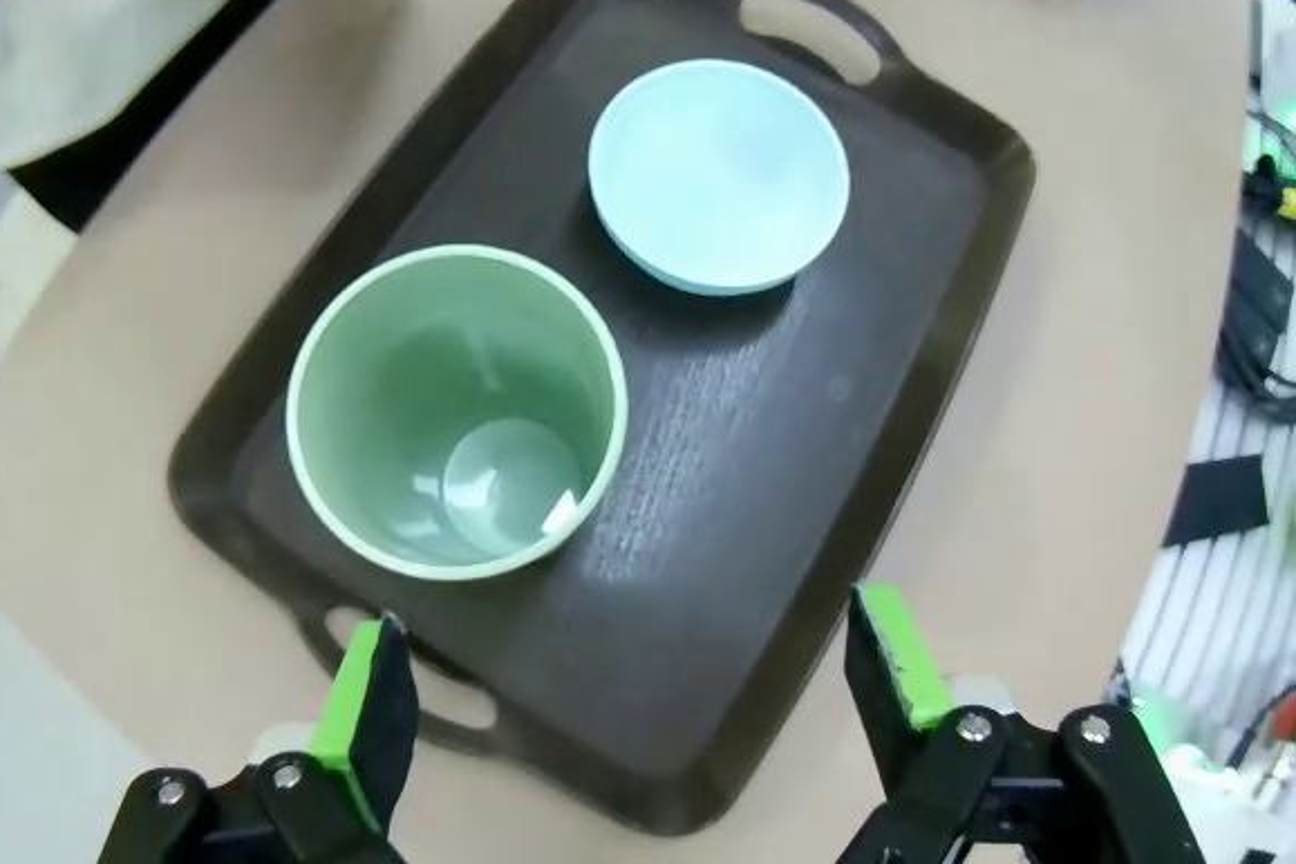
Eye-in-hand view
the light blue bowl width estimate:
11.3 cm
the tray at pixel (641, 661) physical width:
28.4 cm
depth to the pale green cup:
32.1 cm
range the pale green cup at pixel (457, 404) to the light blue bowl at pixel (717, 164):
15.6 cm
